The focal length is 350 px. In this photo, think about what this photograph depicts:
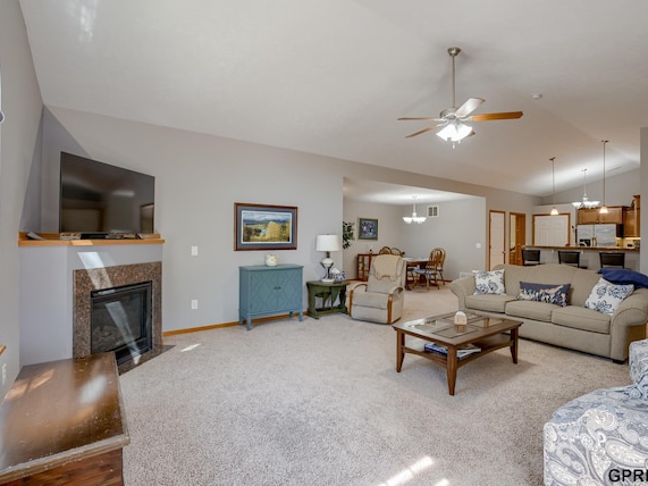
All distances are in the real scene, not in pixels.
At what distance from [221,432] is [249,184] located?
10.9 feet

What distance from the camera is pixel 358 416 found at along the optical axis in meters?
2.36

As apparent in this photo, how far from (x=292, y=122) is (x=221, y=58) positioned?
136 cm

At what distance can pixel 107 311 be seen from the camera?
316cm

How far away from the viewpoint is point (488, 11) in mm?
2660

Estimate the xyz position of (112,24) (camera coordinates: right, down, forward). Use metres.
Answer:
(-1.62, -1.68, 2.67)

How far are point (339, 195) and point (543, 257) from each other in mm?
4078

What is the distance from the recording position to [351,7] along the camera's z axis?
109 inches

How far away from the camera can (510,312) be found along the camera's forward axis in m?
4.19

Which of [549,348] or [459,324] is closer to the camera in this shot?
[459,324]

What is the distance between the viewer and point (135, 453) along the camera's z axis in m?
1.94

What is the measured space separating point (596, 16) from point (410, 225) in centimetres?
821

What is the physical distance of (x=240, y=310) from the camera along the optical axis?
472 cm

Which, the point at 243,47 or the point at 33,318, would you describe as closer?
the point at 33,318

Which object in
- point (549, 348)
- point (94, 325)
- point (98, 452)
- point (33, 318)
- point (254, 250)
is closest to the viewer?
point (98, 452)

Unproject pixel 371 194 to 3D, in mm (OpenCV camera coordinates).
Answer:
(1118, -1133, 8177)

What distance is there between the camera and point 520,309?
4082mm

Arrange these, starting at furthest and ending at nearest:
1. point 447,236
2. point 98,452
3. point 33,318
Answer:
1. point 447,236
2. point 33,318
3. point 98,452

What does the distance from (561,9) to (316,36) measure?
1.87m

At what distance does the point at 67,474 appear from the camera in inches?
48.6

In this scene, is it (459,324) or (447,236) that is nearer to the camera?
(459,324)

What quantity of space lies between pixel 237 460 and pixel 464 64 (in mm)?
3882

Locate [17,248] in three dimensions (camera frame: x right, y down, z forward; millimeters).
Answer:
(-2056, 34, 2328)
